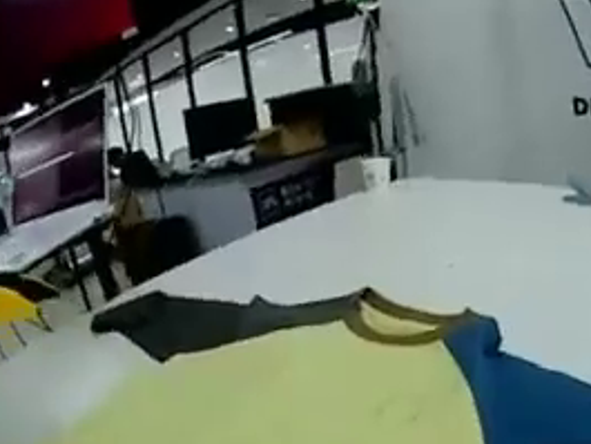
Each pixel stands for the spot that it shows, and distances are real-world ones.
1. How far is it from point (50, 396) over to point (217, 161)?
~2.4m
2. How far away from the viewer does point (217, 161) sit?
~2.8m
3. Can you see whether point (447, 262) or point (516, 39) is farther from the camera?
Point (516, 39)
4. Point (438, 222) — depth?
~0.8m
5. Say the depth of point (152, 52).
~5.6m
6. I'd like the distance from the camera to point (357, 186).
~2.8m
